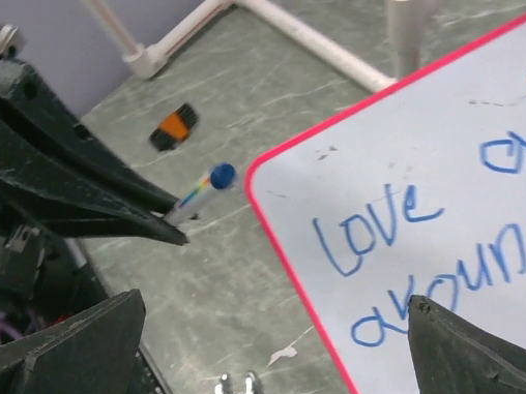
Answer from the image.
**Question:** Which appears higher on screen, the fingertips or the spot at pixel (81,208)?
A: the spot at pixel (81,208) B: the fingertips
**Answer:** A

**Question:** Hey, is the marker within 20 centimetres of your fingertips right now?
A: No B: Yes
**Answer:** B

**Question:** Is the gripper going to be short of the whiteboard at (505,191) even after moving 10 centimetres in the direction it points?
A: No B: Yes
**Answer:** B

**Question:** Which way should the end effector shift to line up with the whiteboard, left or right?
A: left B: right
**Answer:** B

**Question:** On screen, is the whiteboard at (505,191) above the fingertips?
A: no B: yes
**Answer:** B

